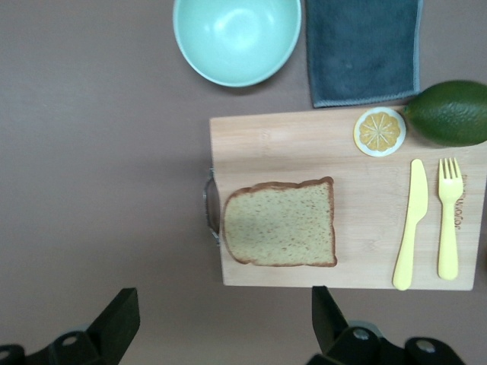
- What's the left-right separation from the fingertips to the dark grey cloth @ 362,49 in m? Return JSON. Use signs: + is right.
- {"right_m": 0.147}
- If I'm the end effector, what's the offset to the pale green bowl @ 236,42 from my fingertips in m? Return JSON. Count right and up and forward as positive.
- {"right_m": 0.002, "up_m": 0.204, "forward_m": 0.205}
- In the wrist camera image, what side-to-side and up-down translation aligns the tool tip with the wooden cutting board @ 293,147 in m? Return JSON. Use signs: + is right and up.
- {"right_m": 0.073, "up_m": 0.080}
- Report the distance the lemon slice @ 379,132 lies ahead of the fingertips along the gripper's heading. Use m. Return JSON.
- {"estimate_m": 0.193}
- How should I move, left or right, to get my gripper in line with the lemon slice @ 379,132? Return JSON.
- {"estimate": "right"}
